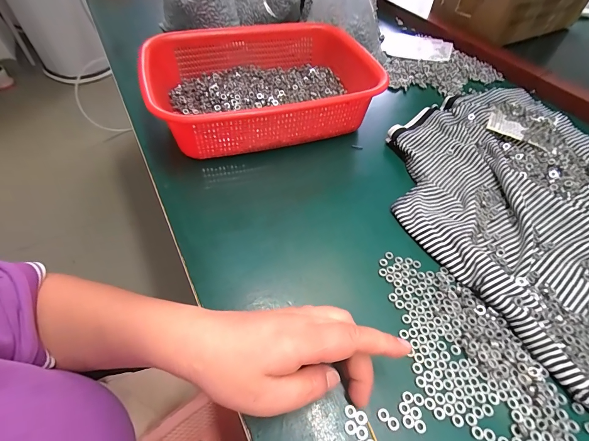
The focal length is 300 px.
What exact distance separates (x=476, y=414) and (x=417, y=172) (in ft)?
0.81

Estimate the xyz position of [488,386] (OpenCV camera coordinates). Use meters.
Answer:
(0.149, 0.127, 0.231)

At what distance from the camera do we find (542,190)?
0.35 m

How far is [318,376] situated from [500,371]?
0.493 feet

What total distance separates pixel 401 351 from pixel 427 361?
0.06 meters

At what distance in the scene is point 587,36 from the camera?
700mm

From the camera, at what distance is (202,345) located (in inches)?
7.65

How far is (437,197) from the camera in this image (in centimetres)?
34.1

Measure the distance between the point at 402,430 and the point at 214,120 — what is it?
310 millimetres

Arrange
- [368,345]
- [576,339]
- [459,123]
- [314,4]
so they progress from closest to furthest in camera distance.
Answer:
[368,345] < [576,339] < [459,123] < [314,4]

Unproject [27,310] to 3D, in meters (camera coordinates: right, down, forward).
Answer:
(-0.217, 0.073, 0.245)

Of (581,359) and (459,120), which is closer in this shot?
(581,359)

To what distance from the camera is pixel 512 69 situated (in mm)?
515

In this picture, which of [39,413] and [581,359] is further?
[581,359]

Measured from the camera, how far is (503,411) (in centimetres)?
22.1

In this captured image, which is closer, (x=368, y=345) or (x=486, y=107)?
(x=368, y=345)

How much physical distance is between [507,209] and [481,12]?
452 mm

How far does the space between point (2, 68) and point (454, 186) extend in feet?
9.44

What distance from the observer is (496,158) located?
15.26 inches

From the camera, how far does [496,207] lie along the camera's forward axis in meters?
0.34

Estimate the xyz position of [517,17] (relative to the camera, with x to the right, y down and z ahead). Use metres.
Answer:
(0.411, -0.374, 0.556)

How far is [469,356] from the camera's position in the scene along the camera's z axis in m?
0.24

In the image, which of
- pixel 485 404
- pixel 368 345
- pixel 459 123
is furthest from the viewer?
pixel 459 123
